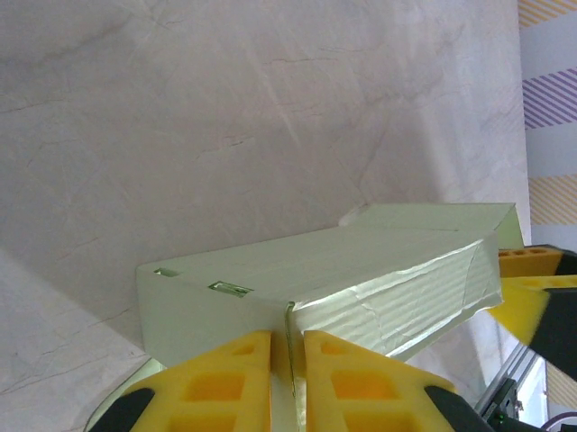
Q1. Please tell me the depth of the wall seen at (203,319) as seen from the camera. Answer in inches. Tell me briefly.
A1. Around 4.7 in.

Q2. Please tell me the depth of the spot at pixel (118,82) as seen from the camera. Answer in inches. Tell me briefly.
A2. Around 6.1 in.

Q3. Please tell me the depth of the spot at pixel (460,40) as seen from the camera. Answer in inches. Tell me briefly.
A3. Around 16.1 in.

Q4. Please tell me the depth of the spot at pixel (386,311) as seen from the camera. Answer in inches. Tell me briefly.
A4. Around 4.4 in.

